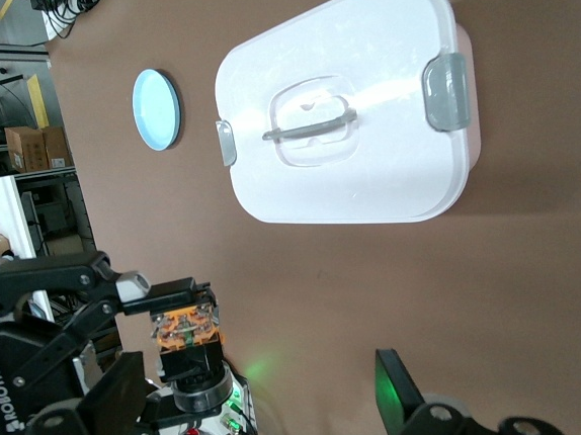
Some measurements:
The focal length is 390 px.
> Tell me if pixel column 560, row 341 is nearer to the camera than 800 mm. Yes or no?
yes
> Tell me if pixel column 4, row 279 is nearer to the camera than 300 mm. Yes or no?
yes
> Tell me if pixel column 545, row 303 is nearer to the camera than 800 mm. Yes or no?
yes
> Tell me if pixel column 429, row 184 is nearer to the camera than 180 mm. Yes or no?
no
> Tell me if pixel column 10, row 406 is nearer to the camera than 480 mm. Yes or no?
yes
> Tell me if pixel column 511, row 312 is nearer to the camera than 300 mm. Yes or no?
no
